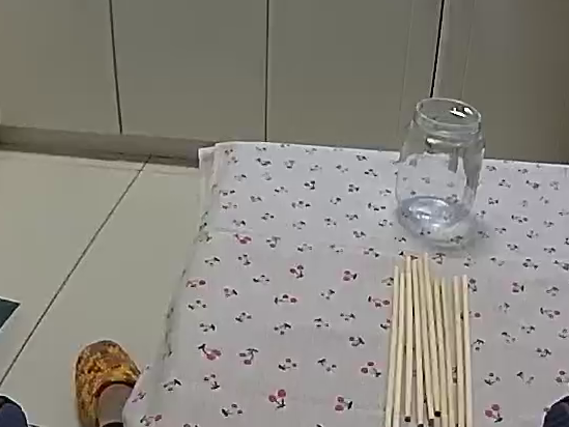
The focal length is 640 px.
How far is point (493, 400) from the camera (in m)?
0.46
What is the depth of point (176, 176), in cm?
156.3
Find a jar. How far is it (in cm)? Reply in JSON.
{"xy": [438, 173], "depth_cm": 61.4}
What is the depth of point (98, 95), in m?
1.53
